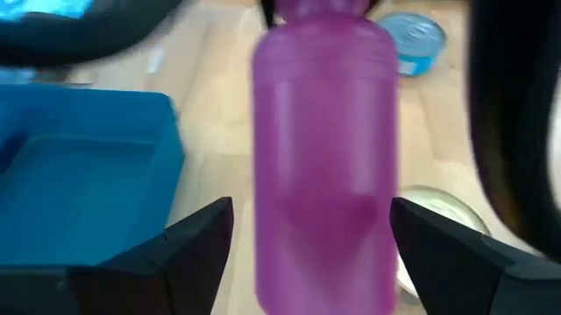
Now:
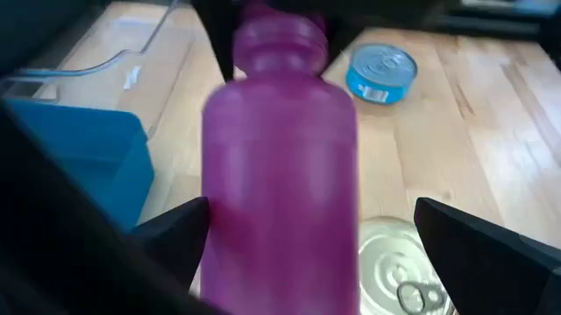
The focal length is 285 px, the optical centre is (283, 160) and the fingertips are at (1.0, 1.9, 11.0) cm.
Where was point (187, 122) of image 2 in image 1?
[211, 103]
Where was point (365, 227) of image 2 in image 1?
[403, 191]
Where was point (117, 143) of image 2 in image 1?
[150, 125]
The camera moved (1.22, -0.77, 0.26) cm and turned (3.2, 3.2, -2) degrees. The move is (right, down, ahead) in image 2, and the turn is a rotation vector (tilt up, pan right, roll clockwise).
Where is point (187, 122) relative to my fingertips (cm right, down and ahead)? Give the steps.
Same point in image 1: (211, 103)
Lens distortion: small, but the shift is too small to rely on once the turn is undone
Depth ≈ 32.4 cm
Right of the camera = (x - centre x) × depth / focal length = (187 - 283) × 32.4 / 285 = -10.9 cm
Down from the camera = (y - centre y) × depth / focal length = (122 - 160) × 32.4 / 285 = -4.3 cm
Offset = (right, down, depth) - fingertips = (-10.9, -4.3, 32.4) - (1.0, 1.9, 11.0) = (-11.9, -6.2, 21.4) cm
Would closing now pinch that exact spot? no
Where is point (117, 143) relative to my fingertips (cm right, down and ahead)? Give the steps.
Same point in image 1: (150, 125)
Lens distortion: small, but the shift is too small to rely on once the turn is undone
Depth ≈ 26.8 cm
Right of the camera ≈ -15.8 cm
Down from the camera ≈ -1.6 cm
Offset = (right, down, depth) - fingertips = (-15.8, -1.6, 26.8) - (1.0, 1.9, 11.0) = (-16.8, -3.5, 15.8) cm
Would closing now pinch that exact spot? no
